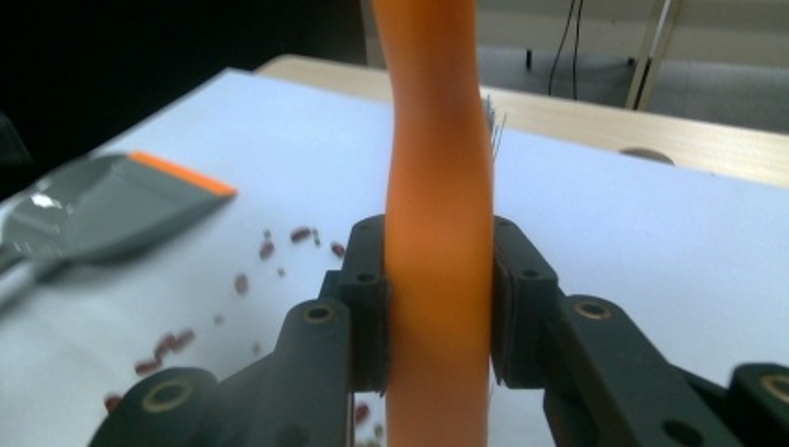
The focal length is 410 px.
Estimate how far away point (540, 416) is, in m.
0.21
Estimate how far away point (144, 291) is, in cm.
31.1
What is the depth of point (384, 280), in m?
0.08
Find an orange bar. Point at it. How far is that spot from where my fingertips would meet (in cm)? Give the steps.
Where the fingertips would meet: pixel (425, 246), depth ≈ 11.2 cm
Orange bar: pixel (440, 200), depth ≈ 7.9 cm
Ahead = object depth - fingertip depth = 7.9 - 11.2 = -3.3 cm
Right of the fingertips ≈ 0.0 cm
Down from the fingertips ≈ -1.1 cm
Total distance = sqrt(ahead^2 + right^2 + down^2) = sqrt((-3.3)^2 + 0.0^2 + (-1.1)^2) = 3.5 cm
